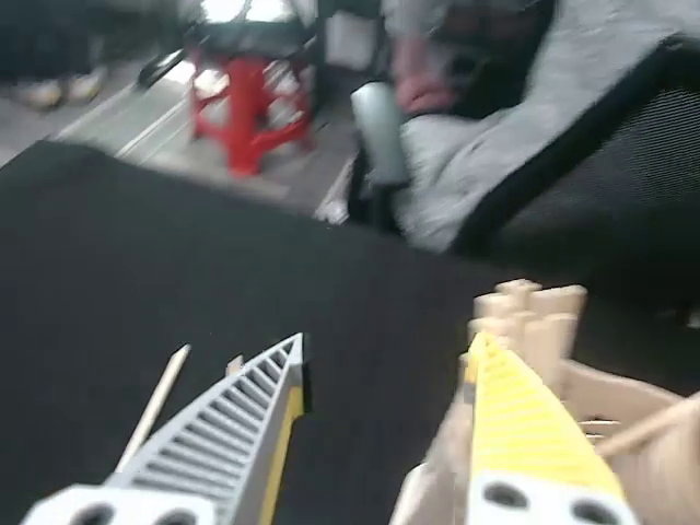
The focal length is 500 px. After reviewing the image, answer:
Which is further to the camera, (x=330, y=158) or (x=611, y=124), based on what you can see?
(x=330, y=158)

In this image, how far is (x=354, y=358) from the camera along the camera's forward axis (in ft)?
1.258

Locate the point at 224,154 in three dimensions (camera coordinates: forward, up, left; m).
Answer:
(1.619, 0.332, 0.369)

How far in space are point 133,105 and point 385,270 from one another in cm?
161.1

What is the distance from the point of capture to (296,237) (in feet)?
1.518

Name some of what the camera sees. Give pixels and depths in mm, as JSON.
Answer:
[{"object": "loose stick", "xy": [154, 405], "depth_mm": 343}]

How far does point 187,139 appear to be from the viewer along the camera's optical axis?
165.2cm

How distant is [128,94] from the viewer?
1.797 metres

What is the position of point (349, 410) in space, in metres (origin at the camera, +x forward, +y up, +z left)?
(0.354, -0.109, -0.008)

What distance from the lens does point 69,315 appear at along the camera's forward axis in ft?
1.261

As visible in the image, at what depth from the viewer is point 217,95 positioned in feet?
5.357

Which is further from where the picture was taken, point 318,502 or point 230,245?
point 230,245

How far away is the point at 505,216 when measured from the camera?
537mm

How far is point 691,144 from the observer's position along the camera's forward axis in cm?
42.3

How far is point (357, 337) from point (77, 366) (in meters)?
0.206

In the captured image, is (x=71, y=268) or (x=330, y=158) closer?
(x=71, y=268)

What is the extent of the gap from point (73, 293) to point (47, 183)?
145mm

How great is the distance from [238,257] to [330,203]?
108.2 cm
